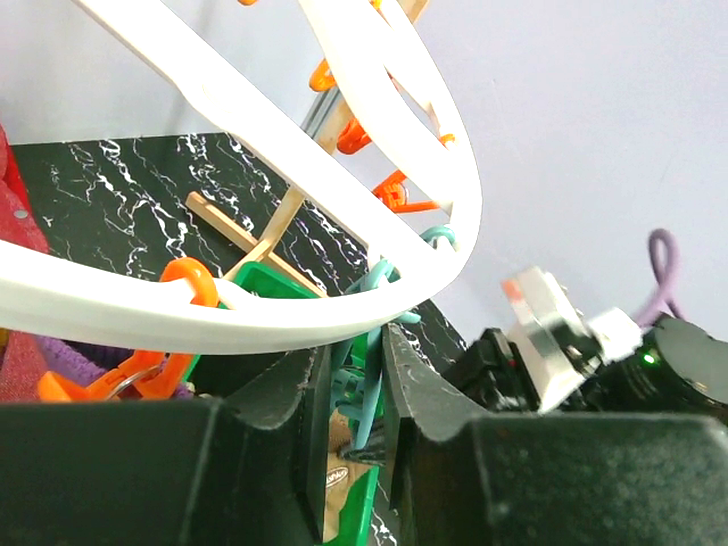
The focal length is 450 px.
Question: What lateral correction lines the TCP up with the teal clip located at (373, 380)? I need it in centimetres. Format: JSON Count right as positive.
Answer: {"right_cm": 0.4}

